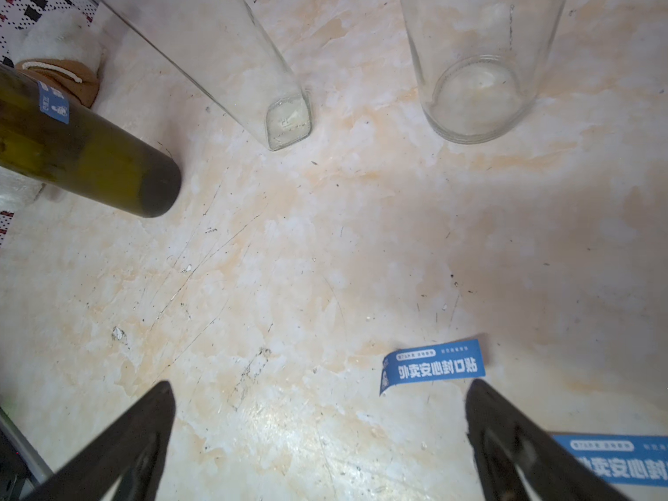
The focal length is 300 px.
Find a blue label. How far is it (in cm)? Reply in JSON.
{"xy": [454, 359], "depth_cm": 19.3}
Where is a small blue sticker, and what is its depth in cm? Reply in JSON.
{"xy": [54, 105], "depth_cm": 25.4}
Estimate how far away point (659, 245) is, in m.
0.165
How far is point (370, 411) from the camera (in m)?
0.208
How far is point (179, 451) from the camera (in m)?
0.268
